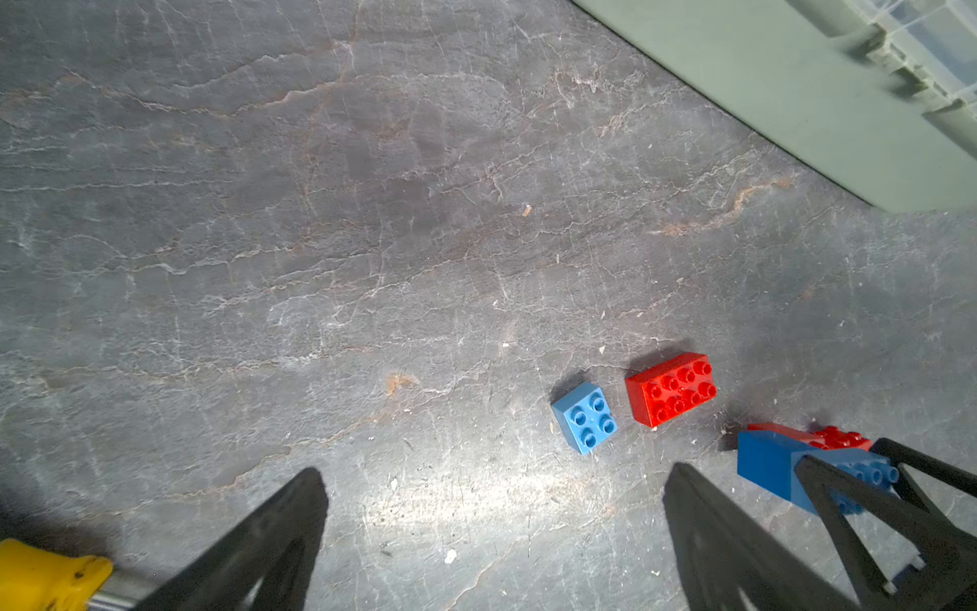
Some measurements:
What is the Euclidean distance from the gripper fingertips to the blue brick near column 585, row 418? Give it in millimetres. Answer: 147 millimetres
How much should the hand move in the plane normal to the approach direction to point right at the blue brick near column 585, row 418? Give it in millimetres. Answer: 62 millimetres right, then 81 millimetres down
